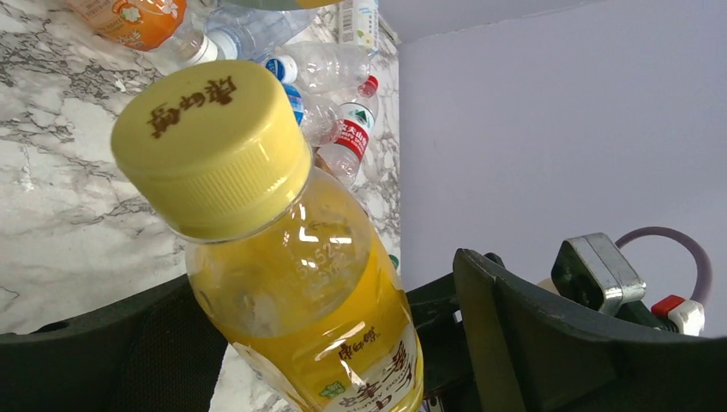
For a vector drawn from the yellow bottle @ 301,298 to the marble in image coordinates, does its horizontal component point left or right? left
Sweeping a vertical line from the image's left edge toward its right, would it reach the marble before the yellow bottle @ 301,298? yes
